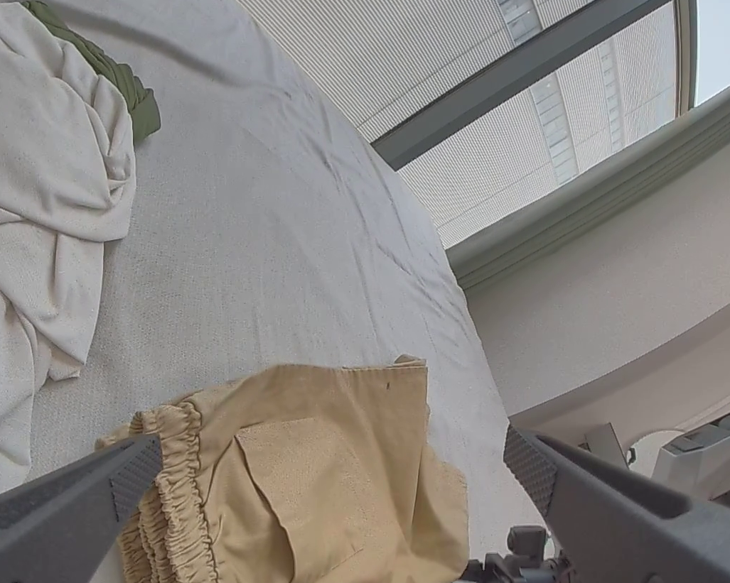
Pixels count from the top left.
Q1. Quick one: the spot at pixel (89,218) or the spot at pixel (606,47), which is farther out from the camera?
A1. It's the spot at pixel (606,47).

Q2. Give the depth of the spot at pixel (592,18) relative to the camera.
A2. It's roughly 111.3 centimetres from the lens.

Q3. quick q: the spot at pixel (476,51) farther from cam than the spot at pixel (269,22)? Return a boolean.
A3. true

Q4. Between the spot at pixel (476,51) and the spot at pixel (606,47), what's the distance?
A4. Straight line: 60.4 centimetres.

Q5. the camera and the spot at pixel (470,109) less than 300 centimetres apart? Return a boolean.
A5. true

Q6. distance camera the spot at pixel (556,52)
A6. 117.2 centimetres, roughly.

